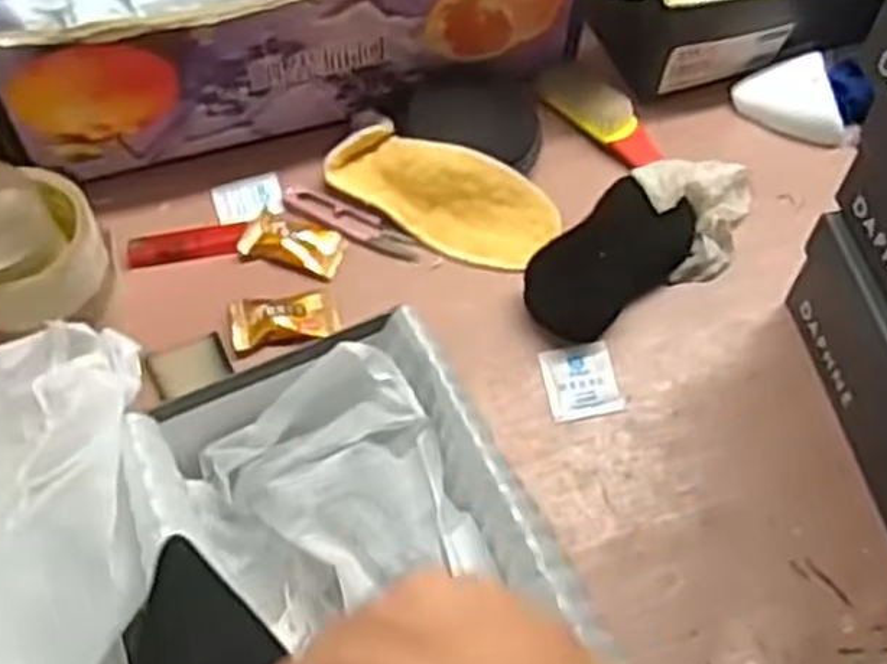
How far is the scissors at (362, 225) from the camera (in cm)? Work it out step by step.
Edge pixels: (284, 196), (425, 255)
True span across the line of sight ≈ 10.4 cm
Apparent span = √((425 - 284)² + (255 - 196)²) = 153 px
Focal length ≈ 1040 px
Distance from the camera = focal length × true span / apparent span = 1040 × 10.4 / 153 = 70.7 cm
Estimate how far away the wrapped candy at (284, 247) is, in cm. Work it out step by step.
Edge pixels: (243, 231), (342, 258)
True span across the line of sight ≈ 6.9 cm
Apparent span = √((342 - 243)² + (258 - 231)²) = 103 px
Distance from the camera = focal length × true span / apparent span = 1040 × 6.9 / 103 = 69.7 cm
